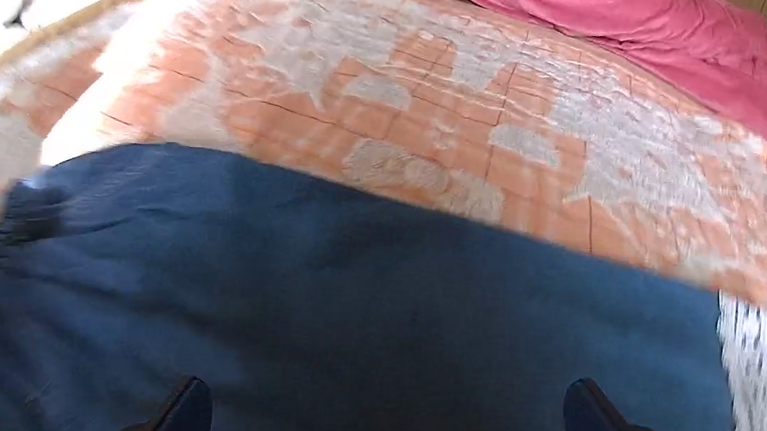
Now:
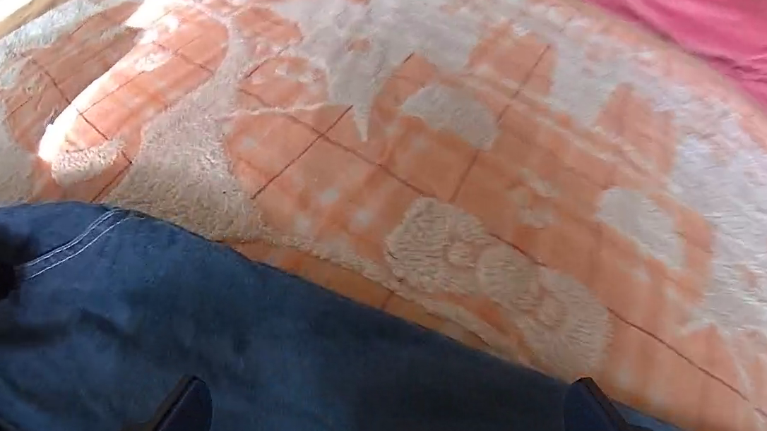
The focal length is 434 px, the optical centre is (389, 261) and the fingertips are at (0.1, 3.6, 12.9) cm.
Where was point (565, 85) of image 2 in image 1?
[462, 67]
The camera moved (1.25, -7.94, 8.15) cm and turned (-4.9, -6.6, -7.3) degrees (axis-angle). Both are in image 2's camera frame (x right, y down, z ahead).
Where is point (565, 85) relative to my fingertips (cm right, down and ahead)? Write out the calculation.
Match in image 1: (462, 67)
Lens distortion: significant, but it mostly cancels in the depth
With the camera's turn undone = (462, 67) rotated by (4.9, 6.6, 7.3) degrees = (548, 29)
Parallax in y = 29 - 85 = -56 px
Pixels from centre = 29 - 261 = -232 px
Depth = (focal length × move down - pixels from centre × move ahead) / parallax = (434 × (-7.94) - (-232) × 8.15) / (-56) = (-3445.96 - (-1890.8)) / (-56) = -1555.16 / (-56) = 27.8 cm
Right of the camera ≈ 12.8 cm
Down from the camera ≈ -12.9 cm
From the fingertips = (right, down, depth) - fingertips = (12.8, -12.9, 27.8) - (0.1, 3.6, 12.9) = (12.7, -16.5, 14.9) cm
Is that point where the fingertips would close? no
